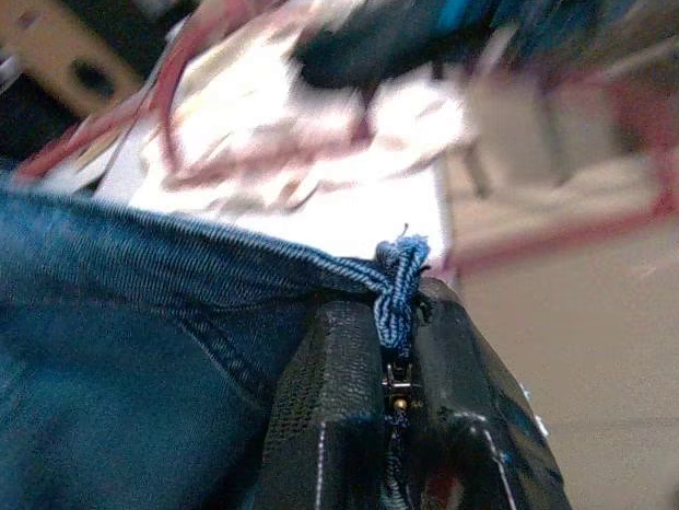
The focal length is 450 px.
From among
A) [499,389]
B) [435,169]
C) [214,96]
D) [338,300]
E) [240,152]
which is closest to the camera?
[499,389]

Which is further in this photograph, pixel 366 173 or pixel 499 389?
pixel 366 173

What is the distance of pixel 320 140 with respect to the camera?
1.644 ft

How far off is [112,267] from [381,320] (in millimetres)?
60

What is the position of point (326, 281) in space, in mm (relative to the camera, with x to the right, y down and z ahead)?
(-2, 5, 85)

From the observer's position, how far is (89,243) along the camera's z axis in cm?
9.1

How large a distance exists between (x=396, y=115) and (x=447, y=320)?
1.391 feet

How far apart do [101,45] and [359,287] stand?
1204 mm

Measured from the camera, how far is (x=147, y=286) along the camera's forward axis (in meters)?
0.103

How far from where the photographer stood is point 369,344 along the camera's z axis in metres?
0.069

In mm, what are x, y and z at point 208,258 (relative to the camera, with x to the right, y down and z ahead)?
(-28, 1, 95)

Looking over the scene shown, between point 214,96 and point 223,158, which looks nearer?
point 223,158

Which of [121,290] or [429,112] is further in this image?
[429,112]

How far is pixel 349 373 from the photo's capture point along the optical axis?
0.063m

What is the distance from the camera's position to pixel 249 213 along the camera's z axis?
546 millimetres

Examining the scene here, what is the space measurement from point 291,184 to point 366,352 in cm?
45.7

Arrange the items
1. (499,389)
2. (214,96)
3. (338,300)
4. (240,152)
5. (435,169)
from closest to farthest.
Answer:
(499,389) < (338,300) < (435,169) < (240,152) < (214,96)

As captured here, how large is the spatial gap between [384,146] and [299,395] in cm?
42.2

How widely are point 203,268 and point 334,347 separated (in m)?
0.043

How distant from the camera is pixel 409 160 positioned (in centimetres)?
43.9

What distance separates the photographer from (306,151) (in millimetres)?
509

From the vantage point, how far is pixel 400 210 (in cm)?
41.8

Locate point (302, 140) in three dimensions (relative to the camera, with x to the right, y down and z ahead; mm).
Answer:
(-42, -130, 507)
